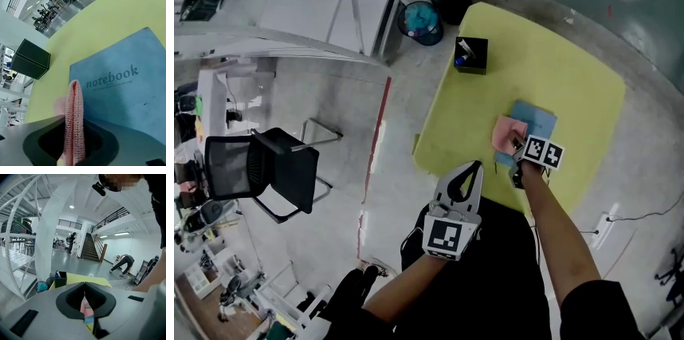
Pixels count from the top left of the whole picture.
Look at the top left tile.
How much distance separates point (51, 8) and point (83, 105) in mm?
5002

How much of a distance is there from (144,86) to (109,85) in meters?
0.04

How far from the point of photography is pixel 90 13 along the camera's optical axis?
0.619ft

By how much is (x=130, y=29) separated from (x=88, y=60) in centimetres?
8.9

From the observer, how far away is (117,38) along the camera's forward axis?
0.11 metres

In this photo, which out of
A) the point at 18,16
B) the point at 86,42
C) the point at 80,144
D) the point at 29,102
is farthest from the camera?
the point at 18,16

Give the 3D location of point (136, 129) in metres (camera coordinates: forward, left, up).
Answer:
(0.062, -0.052, -0.045)

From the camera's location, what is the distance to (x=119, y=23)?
0.12 meters

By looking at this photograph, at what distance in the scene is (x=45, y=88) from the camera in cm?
21.1

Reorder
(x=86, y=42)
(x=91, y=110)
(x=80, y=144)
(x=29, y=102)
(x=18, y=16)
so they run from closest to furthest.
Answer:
(x=80, y=144) < (x=91, y=110) < (x=86, y=42) < (x=29, y=102) < (x=18, y=16)

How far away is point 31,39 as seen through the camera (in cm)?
61.1

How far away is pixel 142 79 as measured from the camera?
71 millimetres

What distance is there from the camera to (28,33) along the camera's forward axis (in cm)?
58.2

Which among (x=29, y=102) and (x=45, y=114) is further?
(x=29, y=102)

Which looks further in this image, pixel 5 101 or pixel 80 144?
pixel 5 101

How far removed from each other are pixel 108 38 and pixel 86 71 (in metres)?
0.07

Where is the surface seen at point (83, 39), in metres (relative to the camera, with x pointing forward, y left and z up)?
(0.171, -0.002, 0.106)

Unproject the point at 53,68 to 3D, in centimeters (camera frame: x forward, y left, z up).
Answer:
(22.0, 8.9, 4.3)

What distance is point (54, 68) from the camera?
21.6 centimetres

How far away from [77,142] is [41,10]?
5.61m

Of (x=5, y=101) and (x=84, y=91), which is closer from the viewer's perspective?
(x=84, y=91)

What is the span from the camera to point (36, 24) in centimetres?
324.1

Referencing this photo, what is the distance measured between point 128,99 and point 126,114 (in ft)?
0.05
